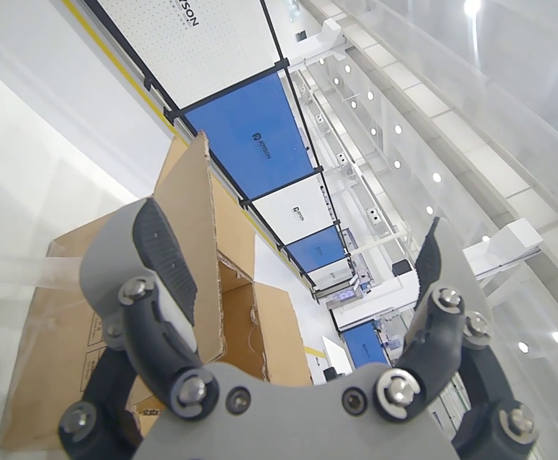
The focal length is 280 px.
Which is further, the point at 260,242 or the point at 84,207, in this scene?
the point at 260,242

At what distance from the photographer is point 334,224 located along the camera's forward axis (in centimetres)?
445.8

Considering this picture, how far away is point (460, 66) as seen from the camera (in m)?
4.54

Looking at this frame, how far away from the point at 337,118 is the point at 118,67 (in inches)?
258.30

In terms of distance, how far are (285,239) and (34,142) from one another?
4.25 meters

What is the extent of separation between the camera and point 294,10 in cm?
701.0

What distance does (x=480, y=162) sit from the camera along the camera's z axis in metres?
4.68

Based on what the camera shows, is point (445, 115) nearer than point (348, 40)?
Yes

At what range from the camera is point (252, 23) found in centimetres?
199.5

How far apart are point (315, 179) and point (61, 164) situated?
3.31 metres

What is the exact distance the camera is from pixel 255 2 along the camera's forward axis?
1.88 m

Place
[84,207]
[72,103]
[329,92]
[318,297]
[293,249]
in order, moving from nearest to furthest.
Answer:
1. [84,207]
2. [72,103]
3. [293,249]
4. [318,297]
5. [329,92]

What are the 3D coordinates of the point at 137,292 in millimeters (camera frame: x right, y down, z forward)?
(-40, 18, 81)

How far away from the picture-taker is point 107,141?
1581mm

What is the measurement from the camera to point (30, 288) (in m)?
0.34

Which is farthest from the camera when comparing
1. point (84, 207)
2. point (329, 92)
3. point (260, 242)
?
point (329, 92)

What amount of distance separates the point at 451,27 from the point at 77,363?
21.093 ft

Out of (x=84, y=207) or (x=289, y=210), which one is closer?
(x=84, y=207)

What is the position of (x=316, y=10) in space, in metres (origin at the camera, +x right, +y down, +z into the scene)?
(1.004, -6.006, 6.902)

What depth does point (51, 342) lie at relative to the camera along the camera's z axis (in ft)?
0.95

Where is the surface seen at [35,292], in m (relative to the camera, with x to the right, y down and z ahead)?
(-0.290, 0.075, 0.337)

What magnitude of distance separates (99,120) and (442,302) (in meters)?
1.96

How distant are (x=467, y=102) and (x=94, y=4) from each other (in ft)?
19.12
